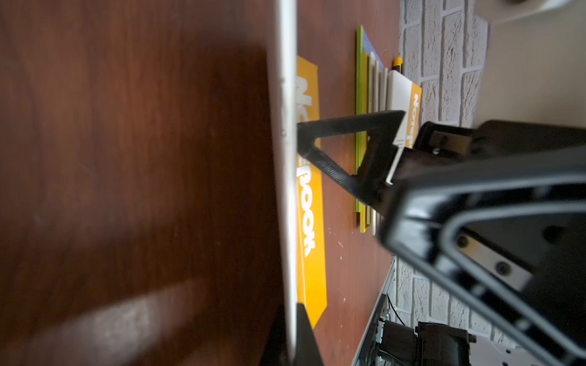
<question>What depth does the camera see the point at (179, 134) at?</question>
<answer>~8.0 cm.</answer>
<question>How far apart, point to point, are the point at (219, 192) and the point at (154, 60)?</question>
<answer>~5.0 cm.</answer>
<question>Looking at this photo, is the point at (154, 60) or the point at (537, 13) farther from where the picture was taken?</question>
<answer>The point at (537, 13).</answer>
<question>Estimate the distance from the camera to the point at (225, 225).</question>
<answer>~9.9 cm.</answer>
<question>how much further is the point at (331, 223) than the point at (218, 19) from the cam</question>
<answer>~11.8 cm.</answer>
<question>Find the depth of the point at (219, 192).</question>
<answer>~9.5 cm.</answer>
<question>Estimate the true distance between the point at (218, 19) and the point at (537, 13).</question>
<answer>~13.3 cm.</answer>
